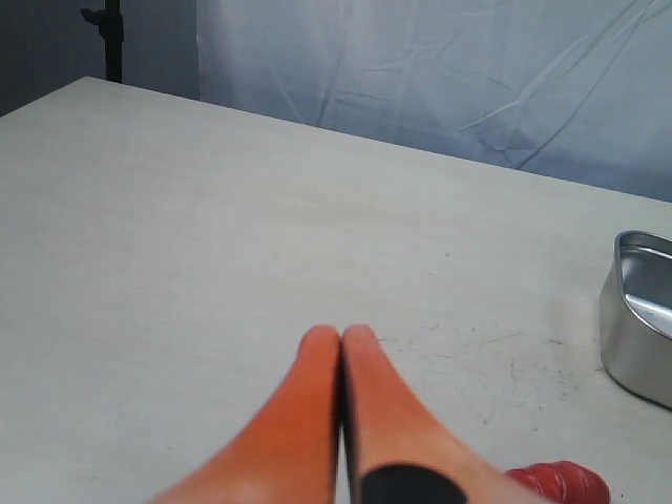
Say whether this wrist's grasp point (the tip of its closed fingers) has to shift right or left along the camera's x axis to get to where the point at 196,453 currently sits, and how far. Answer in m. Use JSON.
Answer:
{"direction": "left", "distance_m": 0.076}

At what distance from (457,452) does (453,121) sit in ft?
2.302

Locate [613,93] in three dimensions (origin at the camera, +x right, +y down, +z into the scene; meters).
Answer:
(0.363, -0.176, 0.681)

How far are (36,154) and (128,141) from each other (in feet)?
0.302

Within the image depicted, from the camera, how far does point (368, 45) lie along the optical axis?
0.696m

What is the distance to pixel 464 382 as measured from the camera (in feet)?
1.158

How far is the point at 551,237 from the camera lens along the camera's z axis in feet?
1.772

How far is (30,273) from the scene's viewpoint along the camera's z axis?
1.239 feet

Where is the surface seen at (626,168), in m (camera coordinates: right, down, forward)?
(0.406, -0.084, 0.728)

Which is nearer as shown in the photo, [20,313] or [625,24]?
[20,313]

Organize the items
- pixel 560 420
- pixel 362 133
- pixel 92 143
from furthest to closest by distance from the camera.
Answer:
pixel 362 133 → pixel 92 143 → pixel 560 420

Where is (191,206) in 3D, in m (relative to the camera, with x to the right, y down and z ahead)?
(-0.134, -0.021, 0.484)

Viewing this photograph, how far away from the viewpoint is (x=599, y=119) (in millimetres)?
700

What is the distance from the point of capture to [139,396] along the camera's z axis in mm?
306

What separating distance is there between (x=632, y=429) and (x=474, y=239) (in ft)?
0.706

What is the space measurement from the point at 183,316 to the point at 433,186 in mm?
341

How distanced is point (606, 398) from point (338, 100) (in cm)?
52.0

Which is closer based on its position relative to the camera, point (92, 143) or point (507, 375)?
point (507, 375)

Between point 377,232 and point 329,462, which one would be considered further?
point 377,232

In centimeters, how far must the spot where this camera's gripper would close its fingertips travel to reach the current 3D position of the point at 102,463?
21.3

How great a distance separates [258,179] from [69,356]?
274 millimetres

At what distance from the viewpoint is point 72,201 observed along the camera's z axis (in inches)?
18.18

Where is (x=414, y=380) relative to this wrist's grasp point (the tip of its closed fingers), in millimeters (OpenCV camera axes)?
(52, 70, 228)

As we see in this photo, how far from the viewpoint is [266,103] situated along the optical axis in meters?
0.766

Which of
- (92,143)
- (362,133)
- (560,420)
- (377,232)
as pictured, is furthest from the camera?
(362,133)

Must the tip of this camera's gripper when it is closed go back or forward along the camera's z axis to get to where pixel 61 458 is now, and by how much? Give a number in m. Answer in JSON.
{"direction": "forward", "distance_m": 0.149}

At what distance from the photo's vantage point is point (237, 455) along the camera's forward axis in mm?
69
